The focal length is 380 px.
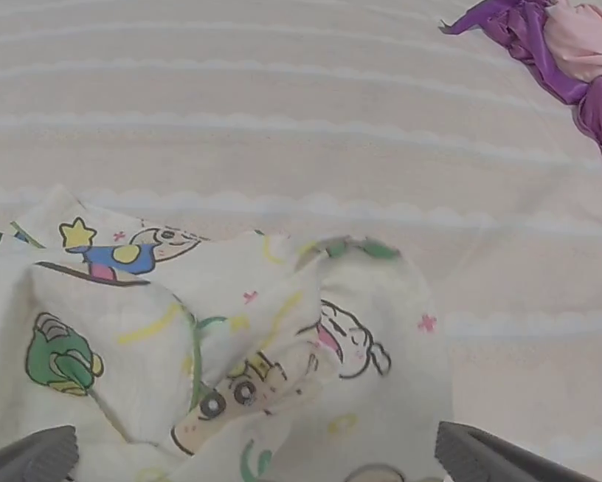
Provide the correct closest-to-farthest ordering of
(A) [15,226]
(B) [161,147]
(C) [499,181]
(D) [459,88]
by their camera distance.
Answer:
(A) [15,226]
(B) [161,147]
(C) [499,181]
(D) [459,88]

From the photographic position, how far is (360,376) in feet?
0.47

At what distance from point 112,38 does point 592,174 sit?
484 millimetres

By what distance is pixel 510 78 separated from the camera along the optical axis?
380 millimetres

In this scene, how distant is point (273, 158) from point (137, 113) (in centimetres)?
11.6

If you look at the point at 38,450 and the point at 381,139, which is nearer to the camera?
the point at 38,450

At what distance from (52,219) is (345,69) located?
27.5 centimetres

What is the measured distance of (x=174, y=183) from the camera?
24.1 centimetres

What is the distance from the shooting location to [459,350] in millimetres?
205

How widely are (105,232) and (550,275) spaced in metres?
0.29

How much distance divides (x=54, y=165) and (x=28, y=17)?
293mm

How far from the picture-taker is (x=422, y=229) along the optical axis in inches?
9.74

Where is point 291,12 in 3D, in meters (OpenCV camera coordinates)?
(-0.006, -0.254, 0.389)

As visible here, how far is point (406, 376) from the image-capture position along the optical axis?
5.66 inches

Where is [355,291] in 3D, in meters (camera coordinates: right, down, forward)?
(0.022, 0.021, 0.157)

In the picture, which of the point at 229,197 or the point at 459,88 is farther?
the point at 459,88

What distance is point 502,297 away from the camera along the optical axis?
0.23 m

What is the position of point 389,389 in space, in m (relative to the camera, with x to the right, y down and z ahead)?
(0.035, 0.057, 0.142)

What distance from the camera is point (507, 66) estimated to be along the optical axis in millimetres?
395

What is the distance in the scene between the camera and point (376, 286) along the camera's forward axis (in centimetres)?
15.8

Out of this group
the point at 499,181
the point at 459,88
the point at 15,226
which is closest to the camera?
the point at 15,226

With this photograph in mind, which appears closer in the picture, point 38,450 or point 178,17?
point 38,450

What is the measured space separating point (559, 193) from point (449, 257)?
0.467 feet
